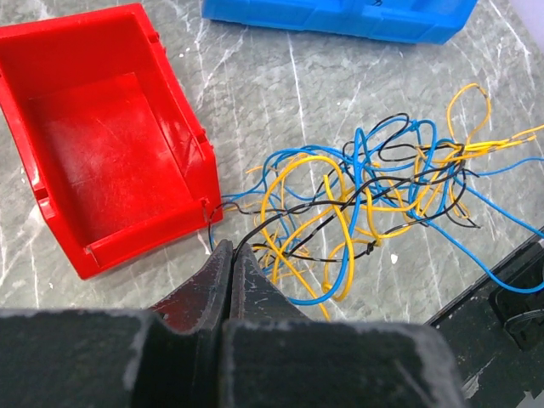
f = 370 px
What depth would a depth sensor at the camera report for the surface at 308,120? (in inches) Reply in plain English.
The z-distance from the camera to the surface at 308,120 is 16 in.
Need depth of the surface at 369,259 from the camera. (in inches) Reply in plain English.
The distance between the camera and the surface at 369,259 comes out to 15 in.
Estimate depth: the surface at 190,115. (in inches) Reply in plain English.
The distance from the camera to the surface at 190,115 is 11 in.
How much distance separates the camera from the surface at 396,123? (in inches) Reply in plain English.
The picture puts the surface at 396,123 at a depth of 17 in.
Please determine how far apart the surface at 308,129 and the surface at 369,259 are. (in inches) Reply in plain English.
The Euclidean distance from the surface at 308,129 to the surface at 369,259 measures 6 in.
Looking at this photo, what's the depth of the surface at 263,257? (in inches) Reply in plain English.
The camera is separated from the surface at 263,257 by 14 in.
